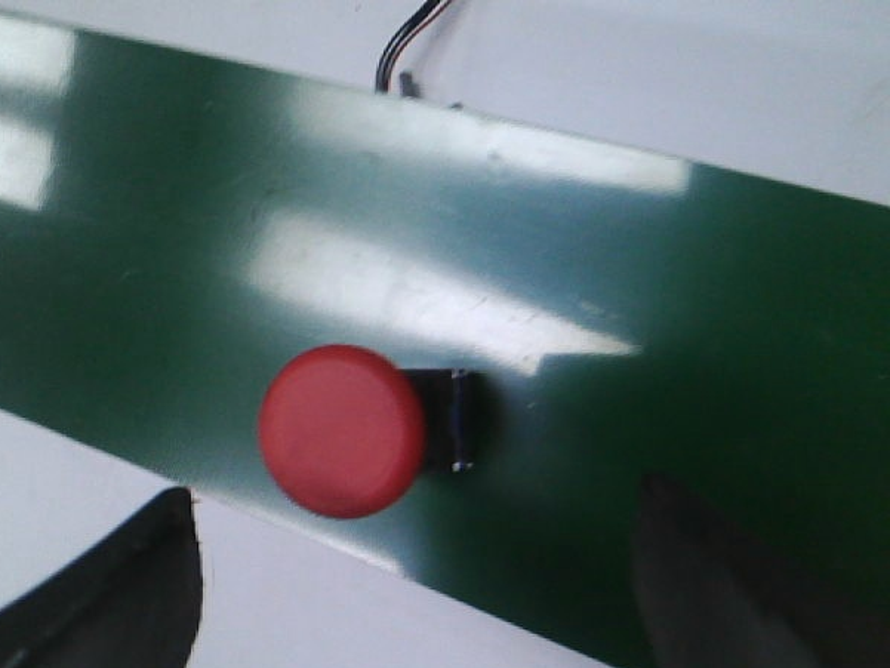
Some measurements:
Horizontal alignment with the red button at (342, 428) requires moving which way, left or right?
Going by the photo, left.
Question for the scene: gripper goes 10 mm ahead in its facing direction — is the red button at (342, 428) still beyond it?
yes
